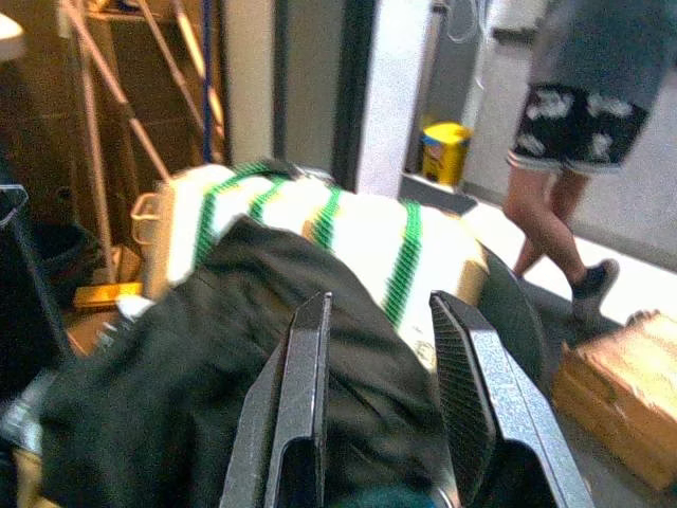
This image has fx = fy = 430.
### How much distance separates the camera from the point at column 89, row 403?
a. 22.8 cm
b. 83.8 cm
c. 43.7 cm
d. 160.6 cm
a. 22.8 cm

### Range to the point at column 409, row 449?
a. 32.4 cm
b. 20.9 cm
b. 20.9 cm

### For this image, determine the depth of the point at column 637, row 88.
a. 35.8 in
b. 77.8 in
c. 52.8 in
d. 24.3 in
a. 35.8 in

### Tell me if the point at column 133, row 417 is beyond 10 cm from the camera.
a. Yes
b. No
a. Yes

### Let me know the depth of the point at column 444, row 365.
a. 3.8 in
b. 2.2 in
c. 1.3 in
a. 3.8 in

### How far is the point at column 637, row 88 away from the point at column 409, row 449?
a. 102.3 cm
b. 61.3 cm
a. 102.3 cm

